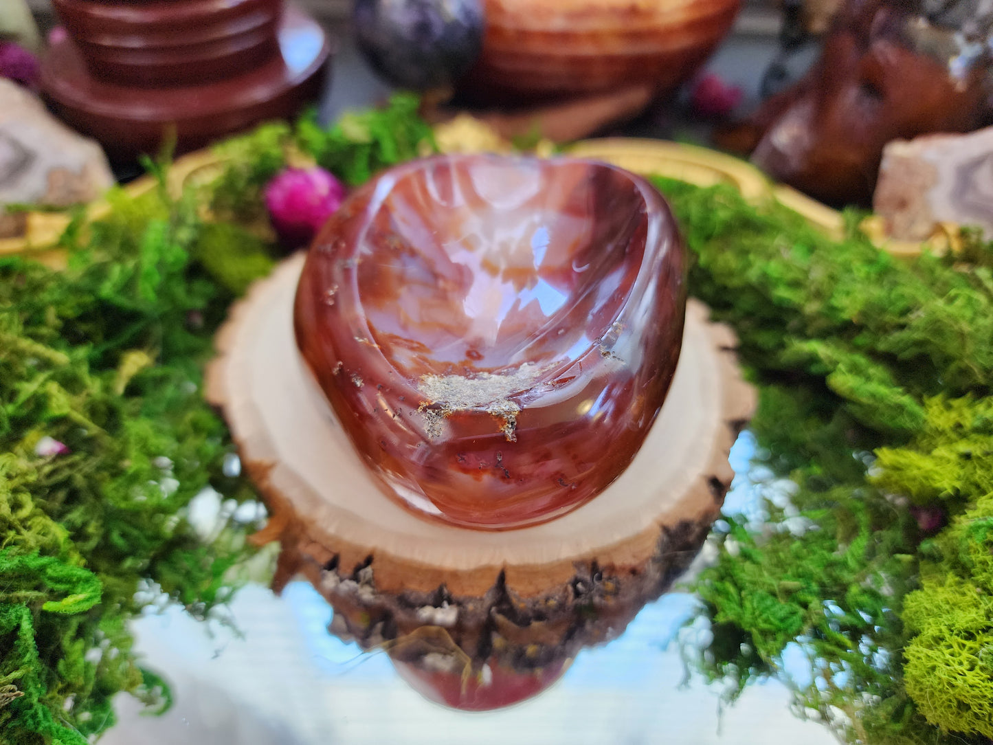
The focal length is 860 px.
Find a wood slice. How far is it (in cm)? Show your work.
Position in the image: (461, 557)
Endpoints: (242, 458), (719, 506)
Size in the image = √((719 − 242)² + (506 − 458)²) = 479 px
Real size ≈ 8.4 cm
Depth = focal length × real size ÷ size in the image = 860 × 8.4 ÷ 479 = 15.1 cm
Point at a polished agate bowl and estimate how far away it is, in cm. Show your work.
Position in the image: (497, 331)
Endpoints: (330, 403), (681, 250)
Size in the image = √((681 − 330)² + (403 − 250)²) = 383 px
Real size ≈ 6.4 cm
Depth = focal length × real size ÷ size in the image = 860 × 6.4 ÷ 383 = 14.4 cm
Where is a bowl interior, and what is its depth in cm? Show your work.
Position in the image: (499, 261)
Endpoints: (359, 293), (645, 227)
Size in the image = √((645 − 359)² + (293 − 227)²) = 294 px
Real size ≈ 5.3 cm
Depth = focal length × real size ÷ size in the image = 860 × 5.3 ÷ 294 = 15.5 cm
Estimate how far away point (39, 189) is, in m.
0.204
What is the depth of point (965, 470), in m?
0.138
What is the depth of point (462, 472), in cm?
13.1
